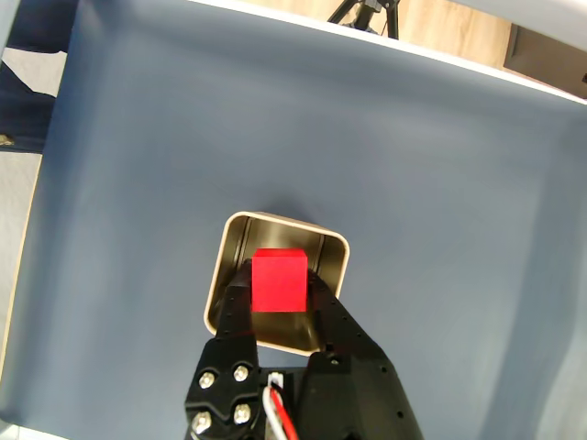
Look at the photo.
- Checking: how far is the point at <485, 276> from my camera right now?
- 21.6 centimetres
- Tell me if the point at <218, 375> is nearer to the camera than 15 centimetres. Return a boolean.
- true
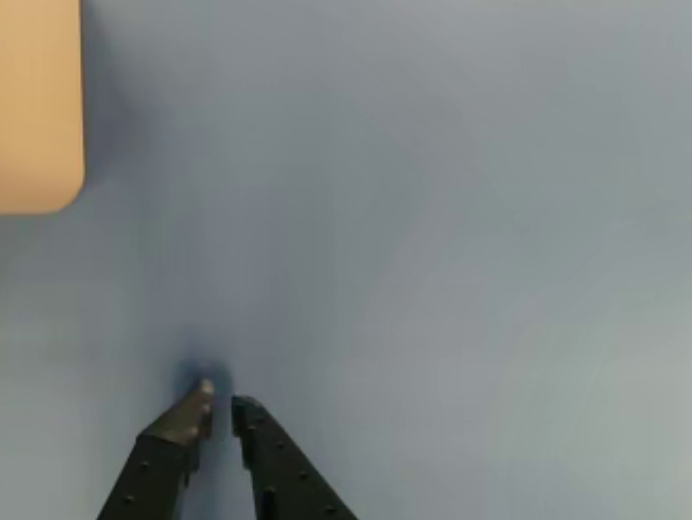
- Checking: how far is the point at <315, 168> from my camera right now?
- 16.3 centimetres
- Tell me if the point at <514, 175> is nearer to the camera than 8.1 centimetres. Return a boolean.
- false
